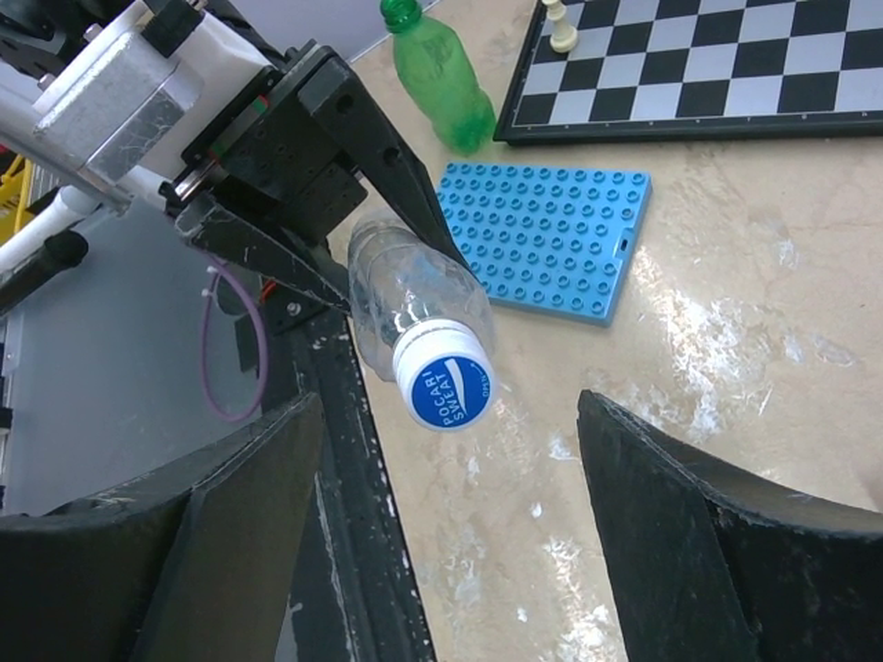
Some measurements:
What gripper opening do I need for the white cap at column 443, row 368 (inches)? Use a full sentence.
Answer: The real width of the white cap at column 443, row 368 is roughly 1.1 in.
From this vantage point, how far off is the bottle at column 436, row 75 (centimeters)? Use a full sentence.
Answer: The distance from the camera to the bottle at column 436, row 75 is 44.9 cm.
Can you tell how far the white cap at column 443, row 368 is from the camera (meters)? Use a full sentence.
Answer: The camera sees the white cap at column 443, row 368 at a depth of 0.161 m.
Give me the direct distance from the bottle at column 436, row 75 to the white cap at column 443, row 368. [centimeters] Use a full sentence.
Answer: Going straight from the bottle at column 436, row 75 to the white cap at column 443, row 368 covers 36.7 cm.
